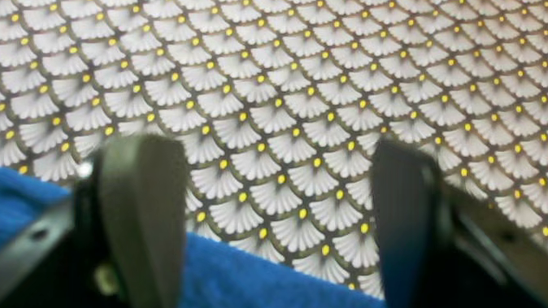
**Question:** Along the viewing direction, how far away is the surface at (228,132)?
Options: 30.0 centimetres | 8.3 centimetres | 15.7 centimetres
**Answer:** 30.0 centimetres

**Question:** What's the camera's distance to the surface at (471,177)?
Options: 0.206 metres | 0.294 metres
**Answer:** 0.294 metres

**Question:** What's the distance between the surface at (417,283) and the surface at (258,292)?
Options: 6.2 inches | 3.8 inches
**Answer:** 6.2 inches

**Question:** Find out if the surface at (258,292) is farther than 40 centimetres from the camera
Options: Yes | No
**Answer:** No

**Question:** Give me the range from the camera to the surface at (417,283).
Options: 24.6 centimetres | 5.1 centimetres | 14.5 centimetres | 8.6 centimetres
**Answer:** 8.6 centimetres

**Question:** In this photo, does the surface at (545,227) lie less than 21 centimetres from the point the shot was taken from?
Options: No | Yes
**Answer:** No

